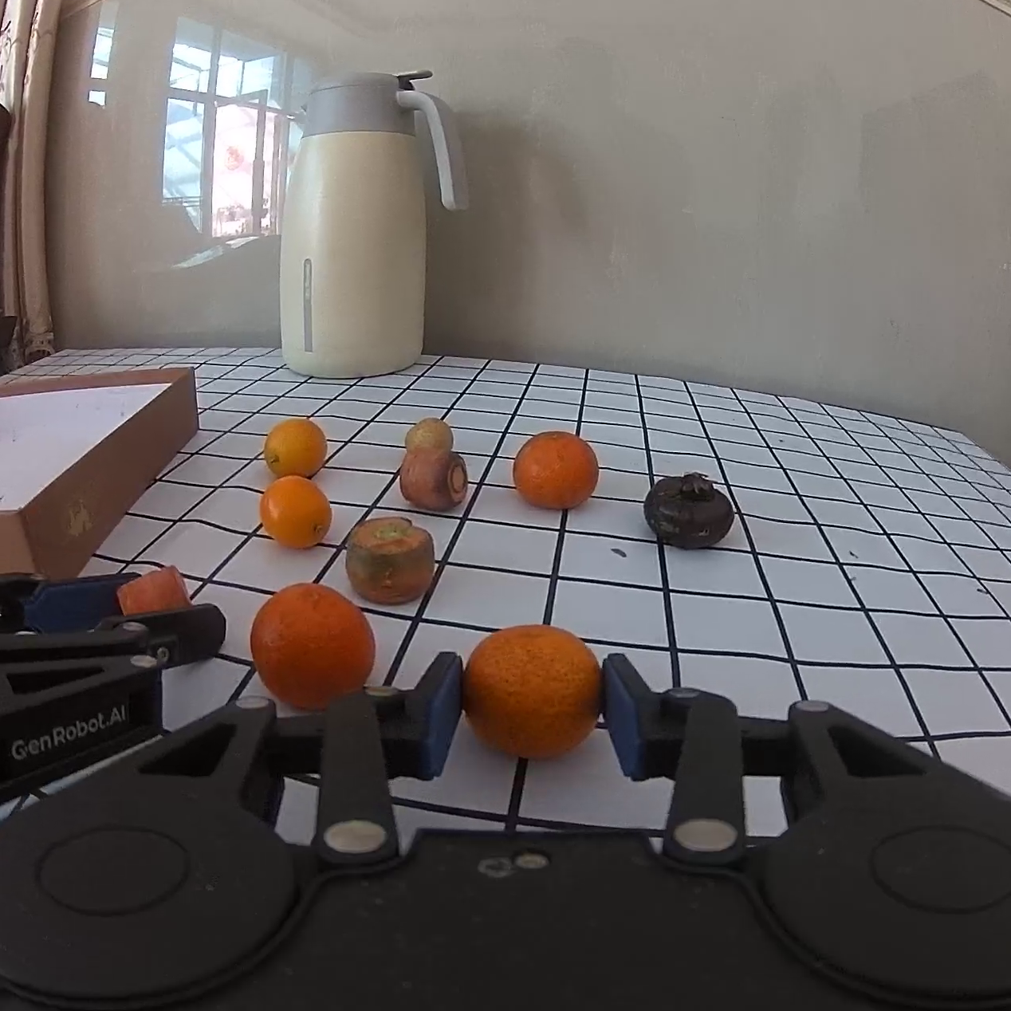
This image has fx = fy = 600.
width of the dark purple fruit at <689, 510> ... 4cm
nearer the camera, the cream jug at <355, 223> or the orange at <533, 690> ... the orange
